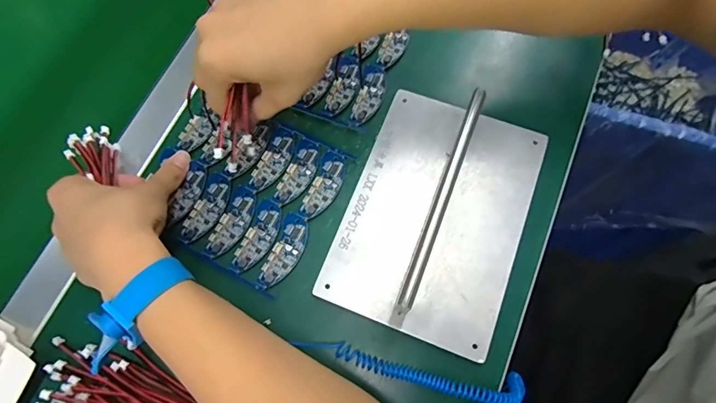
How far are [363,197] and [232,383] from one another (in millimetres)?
173

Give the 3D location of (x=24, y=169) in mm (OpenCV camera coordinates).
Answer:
(-483, -46, 596)

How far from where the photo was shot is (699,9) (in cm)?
24.5

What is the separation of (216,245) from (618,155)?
56.9cm

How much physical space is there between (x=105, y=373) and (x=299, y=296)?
15.7 centimetres

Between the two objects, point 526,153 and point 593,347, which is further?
point 593,347

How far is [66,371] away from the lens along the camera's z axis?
31.7cm

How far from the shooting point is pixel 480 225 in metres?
0.34

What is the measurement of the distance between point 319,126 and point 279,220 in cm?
9.5

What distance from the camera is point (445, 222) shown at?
0.34 meters

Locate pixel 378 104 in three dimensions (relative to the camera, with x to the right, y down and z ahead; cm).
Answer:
(1.9, -9.0, 38.2)

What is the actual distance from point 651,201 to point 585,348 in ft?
1.16

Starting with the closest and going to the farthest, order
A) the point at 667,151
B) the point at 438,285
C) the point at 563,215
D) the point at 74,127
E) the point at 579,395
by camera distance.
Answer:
the point at 438,285 < the point at 579,395 < the point at 667,151 < the point at 74,127 < the point at 563,215

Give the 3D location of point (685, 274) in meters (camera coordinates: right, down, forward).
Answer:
(0.801, 0.177, 1.008)

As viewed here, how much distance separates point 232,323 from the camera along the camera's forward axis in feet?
0.86

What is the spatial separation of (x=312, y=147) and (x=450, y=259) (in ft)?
0.51

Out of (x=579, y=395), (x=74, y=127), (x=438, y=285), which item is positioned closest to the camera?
(x=438, y=285)

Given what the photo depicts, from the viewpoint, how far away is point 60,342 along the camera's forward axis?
1.076 feet

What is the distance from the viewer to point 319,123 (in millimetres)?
380

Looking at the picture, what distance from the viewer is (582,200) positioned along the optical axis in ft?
2.37

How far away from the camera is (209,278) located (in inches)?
13.37

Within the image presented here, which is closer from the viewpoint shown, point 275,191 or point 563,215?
point 275,191
